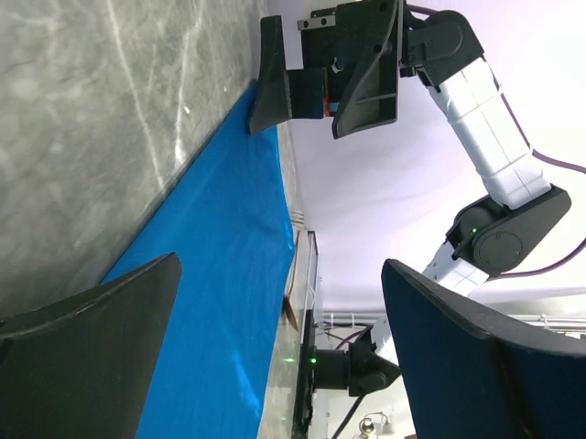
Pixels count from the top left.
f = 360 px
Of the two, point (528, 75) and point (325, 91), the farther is point (528, 75).
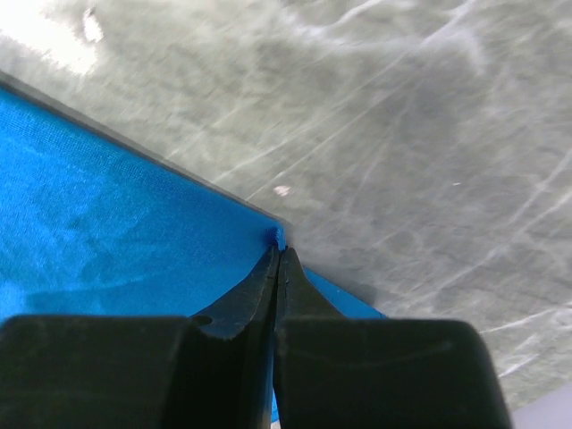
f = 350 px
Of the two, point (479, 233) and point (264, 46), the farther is point (479, 233).
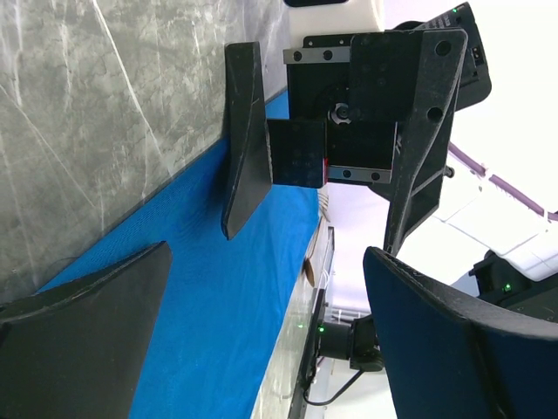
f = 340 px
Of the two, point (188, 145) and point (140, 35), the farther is point (188, 145).
